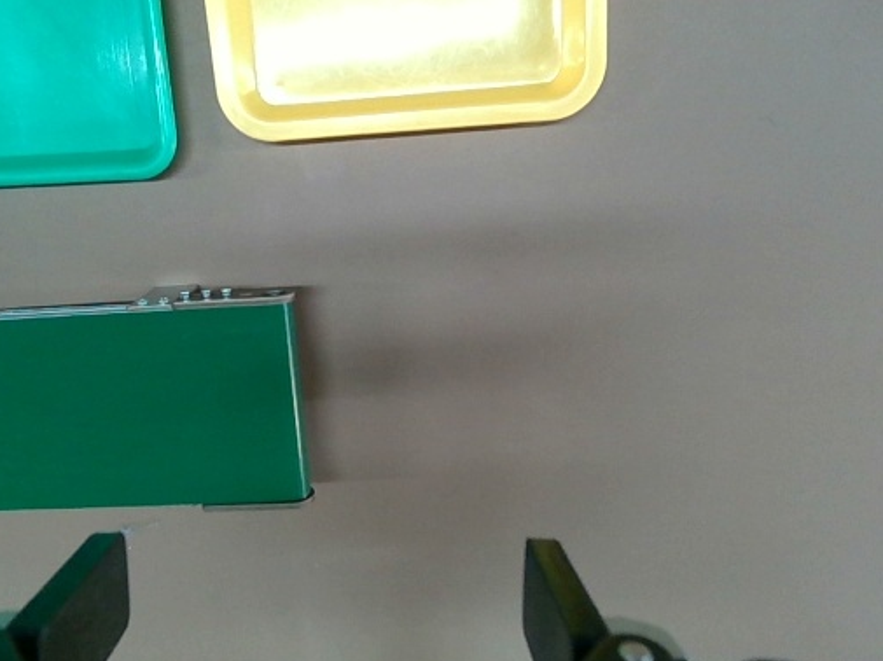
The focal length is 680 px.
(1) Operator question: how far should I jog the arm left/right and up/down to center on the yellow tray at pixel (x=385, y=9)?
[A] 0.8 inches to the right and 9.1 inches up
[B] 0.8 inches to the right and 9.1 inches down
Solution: [A] 0.8 inches to the right and 9.1 inches up
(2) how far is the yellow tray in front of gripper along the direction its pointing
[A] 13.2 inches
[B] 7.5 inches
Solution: [A] 13.2 inches
